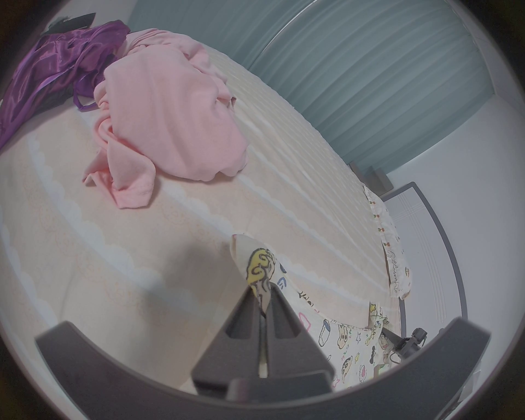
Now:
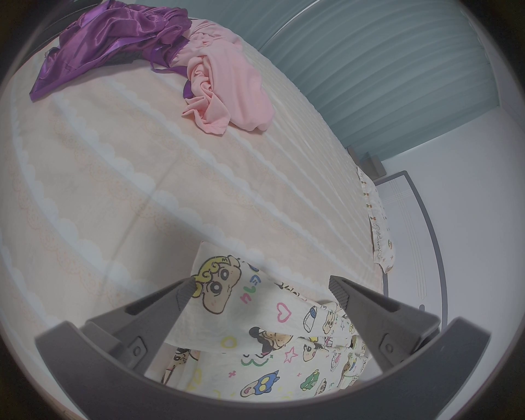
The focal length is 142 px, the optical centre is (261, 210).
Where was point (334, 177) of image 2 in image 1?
[343, 211]
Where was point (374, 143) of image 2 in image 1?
[378, 156]
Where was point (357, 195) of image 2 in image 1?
[368, 221]
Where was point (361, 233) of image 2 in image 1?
[376, 271]
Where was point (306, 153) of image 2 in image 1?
[307, 190]
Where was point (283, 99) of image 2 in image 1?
[273, 118]
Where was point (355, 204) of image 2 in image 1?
[367, 234]
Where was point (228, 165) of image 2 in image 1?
[155, 268]
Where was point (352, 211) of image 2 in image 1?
[366, 248]
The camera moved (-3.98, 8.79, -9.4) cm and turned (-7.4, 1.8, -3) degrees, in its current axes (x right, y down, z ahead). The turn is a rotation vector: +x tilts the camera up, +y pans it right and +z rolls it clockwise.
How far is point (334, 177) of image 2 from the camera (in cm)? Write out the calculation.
In image 1: (343, 211)
Lens distortion: too large to triangulate
Estimated depth ≈ 48.9 cm
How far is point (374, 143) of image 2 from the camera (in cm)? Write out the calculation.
In image 1: (378, 156)
Lens distortion: too large to triangulate
Estimated depth ≈ 119.5 cm
